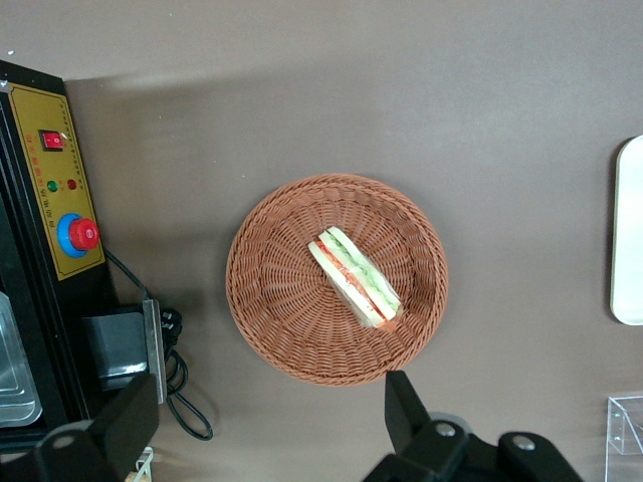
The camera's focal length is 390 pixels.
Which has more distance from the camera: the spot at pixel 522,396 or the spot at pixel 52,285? spot at pixel 522,396
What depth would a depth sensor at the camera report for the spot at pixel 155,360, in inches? 20.4
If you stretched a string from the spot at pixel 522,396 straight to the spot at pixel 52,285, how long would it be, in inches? 26.1
